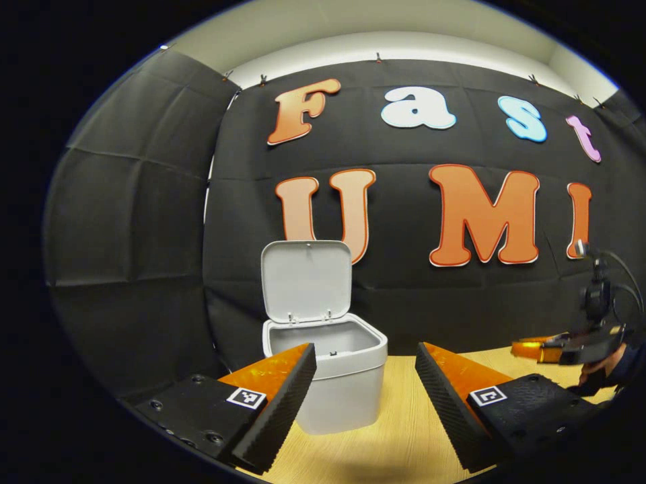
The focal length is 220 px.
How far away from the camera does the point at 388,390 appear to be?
48.3cm

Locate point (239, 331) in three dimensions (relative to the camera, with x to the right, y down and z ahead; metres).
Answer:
(-0.377, 0.431, 0.812)

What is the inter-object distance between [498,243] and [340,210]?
20.40 inches

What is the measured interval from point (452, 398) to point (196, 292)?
3.025 ft

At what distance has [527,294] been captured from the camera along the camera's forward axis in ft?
1.563

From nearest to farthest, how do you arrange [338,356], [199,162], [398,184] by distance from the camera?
[338,356], [398,184], [199,162]

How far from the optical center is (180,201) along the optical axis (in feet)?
2.201

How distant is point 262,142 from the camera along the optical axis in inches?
30.37

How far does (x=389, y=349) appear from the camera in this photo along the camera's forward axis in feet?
2.164

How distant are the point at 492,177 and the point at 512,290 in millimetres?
443

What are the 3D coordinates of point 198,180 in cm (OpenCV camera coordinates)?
(-52.1, -28.0, 74.6)

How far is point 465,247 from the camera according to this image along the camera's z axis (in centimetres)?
53.6

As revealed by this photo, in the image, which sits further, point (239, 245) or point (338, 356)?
point (239, 245)

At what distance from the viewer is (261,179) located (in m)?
0.776

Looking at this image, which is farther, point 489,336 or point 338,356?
point 489,336

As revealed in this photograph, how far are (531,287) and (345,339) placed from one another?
2.215ft

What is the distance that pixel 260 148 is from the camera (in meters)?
0.773

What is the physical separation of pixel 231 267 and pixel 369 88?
94.9cm

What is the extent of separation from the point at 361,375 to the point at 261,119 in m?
1.043

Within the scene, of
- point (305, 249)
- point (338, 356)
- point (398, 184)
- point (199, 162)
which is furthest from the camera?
point (199, 162)

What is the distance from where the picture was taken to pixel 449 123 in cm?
51.7

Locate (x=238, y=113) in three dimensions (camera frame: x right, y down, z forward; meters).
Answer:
(-0.427, -0.666, 0.776)

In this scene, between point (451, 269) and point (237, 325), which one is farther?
point (237, 325)
